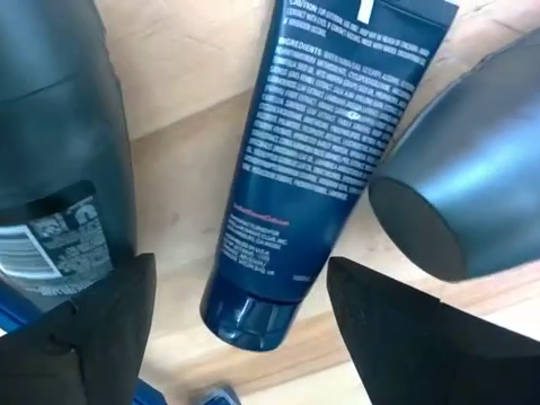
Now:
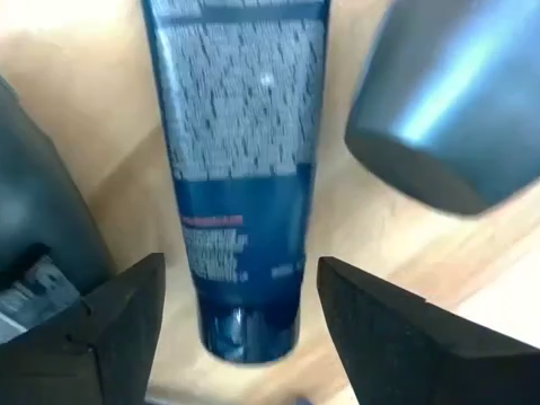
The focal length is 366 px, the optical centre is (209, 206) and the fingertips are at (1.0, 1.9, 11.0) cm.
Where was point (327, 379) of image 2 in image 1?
[254, 377]
